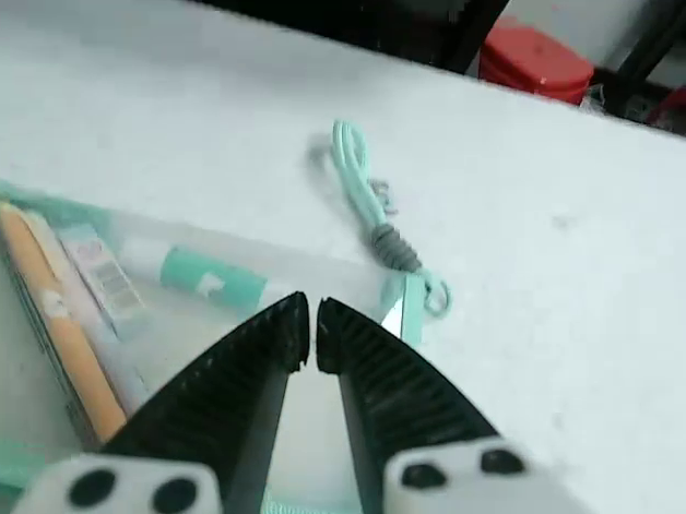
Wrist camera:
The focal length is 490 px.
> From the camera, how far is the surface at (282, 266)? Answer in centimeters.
29.0 cm, roughly.
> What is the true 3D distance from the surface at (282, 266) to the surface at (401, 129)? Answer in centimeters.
That's roughly 19.4 cm.
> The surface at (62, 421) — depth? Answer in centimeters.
Somewhere near 21.1 cm.
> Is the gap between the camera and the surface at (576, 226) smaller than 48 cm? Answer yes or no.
yes
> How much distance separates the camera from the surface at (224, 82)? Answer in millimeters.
Close to 418 mm.
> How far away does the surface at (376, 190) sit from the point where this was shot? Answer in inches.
The camera is 13.8 in from the surface at (376, 190).
